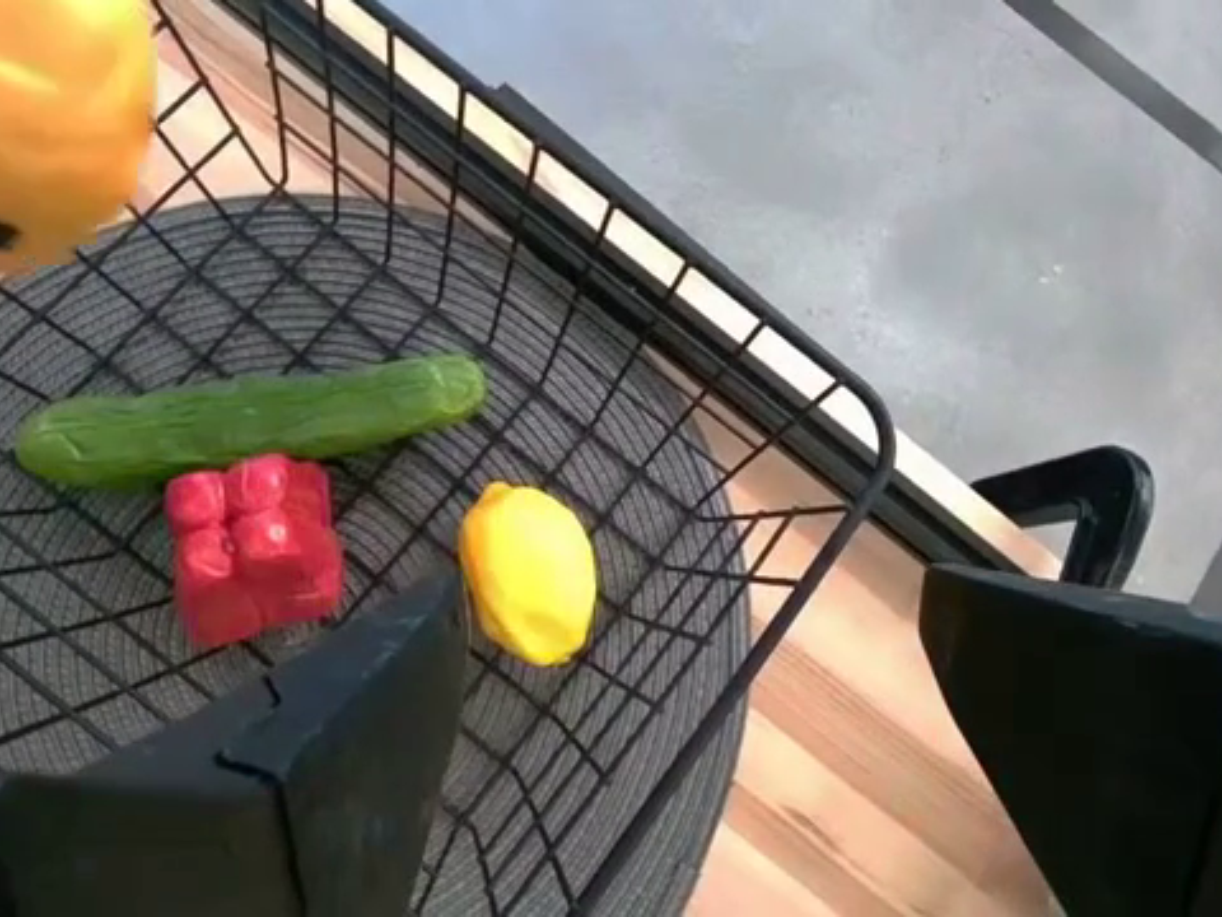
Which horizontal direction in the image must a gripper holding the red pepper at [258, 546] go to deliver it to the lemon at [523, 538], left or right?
right

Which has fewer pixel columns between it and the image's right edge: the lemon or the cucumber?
the lemon

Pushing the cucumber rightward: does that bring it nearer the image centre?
yes

